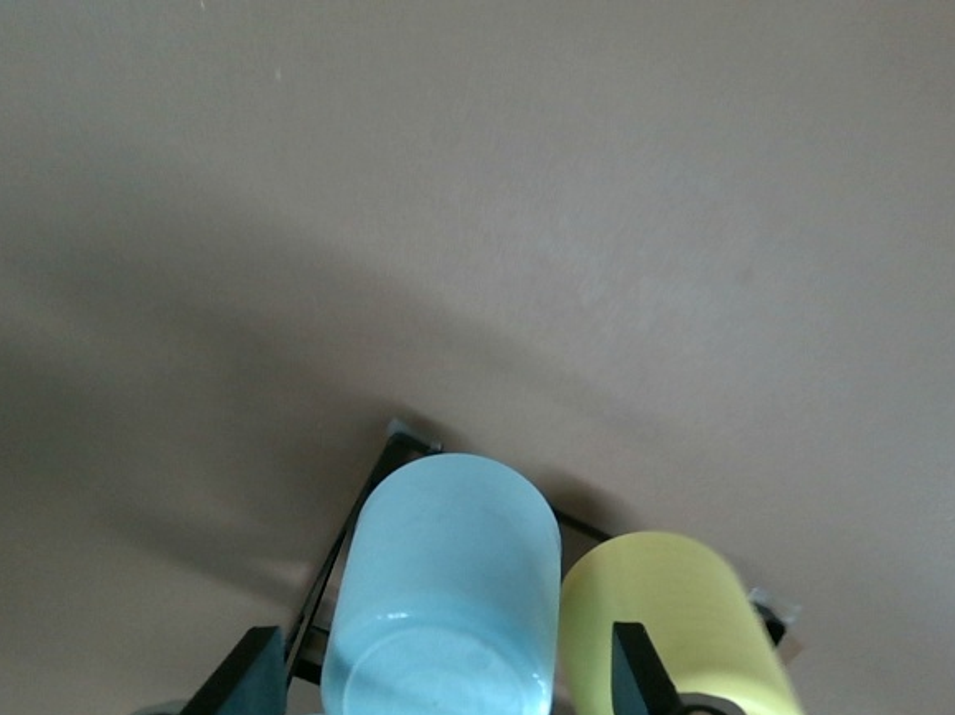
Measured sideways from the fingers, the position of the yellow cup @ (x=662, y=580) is 6.9 cm right.
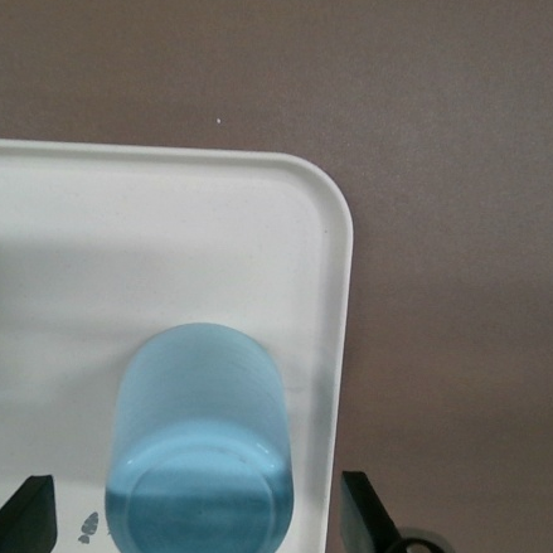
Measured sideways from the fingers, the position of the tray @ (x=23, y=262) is 7.6 cm left.
